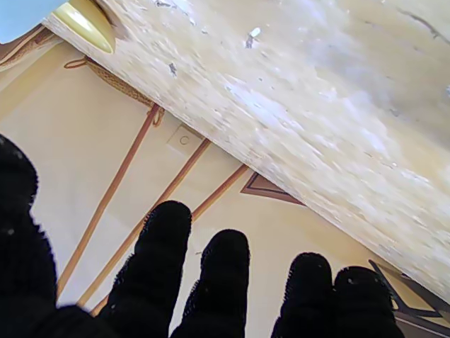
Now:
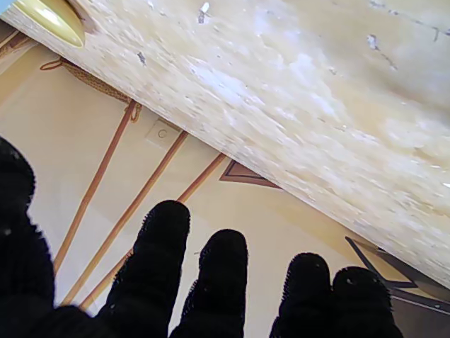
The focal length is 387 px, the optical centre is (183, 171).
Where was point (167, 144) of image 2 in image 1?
[188, 151]
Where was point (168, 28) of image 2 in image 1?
[207, 46]
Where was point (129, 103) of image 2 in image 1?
[151, 106]
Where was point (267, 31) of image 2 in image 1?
[324, 64]
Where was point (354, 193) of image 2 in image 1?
[389, 224]
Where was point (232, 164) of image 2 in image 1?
[254, 176]
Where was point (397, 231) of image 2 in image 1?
[430, 264]
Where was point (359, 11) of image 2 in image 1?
[445, 60]
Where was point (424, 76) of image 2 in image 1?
out of view
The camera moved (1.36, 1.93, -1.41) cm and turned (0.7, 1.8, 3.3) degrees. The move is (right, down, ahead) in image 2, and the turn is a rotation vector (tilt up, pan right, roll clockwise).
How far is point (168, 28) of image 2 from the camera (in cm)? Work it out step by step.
Same point in image 1: (207, 46)
Lens distortion: small
Corrected for the turn = (207, 46) rotated by (-0.7, -1.8, -3.3) degrees = (188, 51)
Parallax in y = 51 - 28 = 23 px
Pixels from centre = 51 - 171 = -120 px
Depth = (focal length * move down - pixels from centre * move ahead) / parallax = (387 * 1.93 - (-120) * (-1.41)) / 23 = (746.91 - 169.2) / 23 = 577.71 / 23 = 25.1 cm
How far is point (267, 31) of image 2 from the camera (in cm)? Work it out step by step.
Same point in image 1: (324, 64)
Lens distortion: small
Corrected for the turn = (324, 64) rotated by (-0.7, -1.8, -3.3) degrees = (304, 63)
Parallax in x = 304 - 267 = 37 px
Pixels from centre = 304 - 183 = 121 px
Depth = (focal length * move right - pixels from centre * move ahead) / parallax = (387 * 1.36 - 121 * (-1.41)) / 37 = (526.32 - (-170.61)) / 37 = 696.93 / 37 = 18.8 cm
